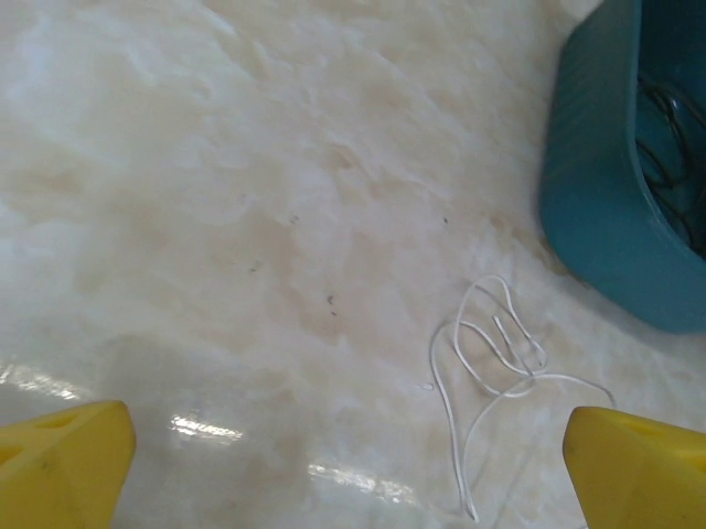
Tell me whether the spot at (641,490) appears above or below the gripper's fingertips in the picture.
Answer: below
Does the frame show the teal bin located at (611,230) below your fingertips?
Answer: no
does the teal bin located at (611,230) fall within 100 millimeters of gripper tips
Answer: no
